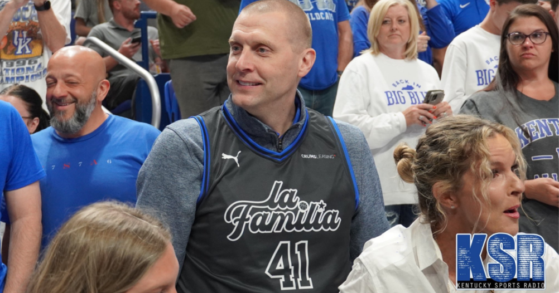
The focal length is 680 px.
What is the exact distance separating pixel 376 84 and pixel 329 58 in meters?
0.49

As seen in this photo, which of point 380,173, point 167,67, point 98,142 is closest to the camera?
point 98,142

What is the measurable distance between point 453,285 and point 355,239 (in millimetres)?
544

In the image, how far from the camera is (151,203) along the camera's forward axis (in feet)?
7.16

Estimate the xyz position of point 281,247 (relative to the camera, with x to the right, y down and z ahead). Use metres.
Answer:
(0.01, 0.33, 2.19)

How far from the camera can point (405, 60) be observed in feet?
13.1

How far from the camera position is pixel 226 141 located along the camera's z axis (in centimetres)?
224

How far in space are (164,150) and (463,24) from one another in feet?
11.9

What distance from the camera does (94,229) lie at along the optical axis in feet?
4.81

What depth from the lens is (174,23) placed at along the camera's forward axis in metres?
4.38

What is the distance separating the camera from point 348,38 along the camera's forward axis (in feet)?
15.0

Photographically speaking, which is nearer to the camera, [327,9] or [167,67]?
[327,9]

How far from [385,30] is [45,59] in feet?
7.16

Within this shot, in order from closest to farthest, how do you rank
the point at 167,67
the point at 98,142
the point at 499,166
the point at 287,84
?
the point at 499,166, the point at 287,84, the point at 98,142, the point at 167,67

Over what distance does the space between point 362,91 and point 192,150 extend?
1840 mm

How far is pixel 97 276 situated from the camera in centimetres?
141

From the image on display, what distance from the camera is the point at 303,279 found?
2184 mm

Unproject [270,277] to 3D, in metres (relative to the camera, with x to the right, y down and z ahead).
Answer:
(-0.03, 0.42, 2.15)

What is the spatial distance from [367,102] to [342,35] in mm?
880

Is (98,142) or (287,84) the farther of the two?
(98,142)

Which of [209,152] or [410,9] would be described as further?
[410,9]

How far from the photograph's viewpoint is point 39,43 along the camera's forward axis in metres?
4.37

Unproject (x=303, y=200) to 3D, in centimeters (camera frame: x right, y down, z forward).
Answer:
(8, 18, 223)
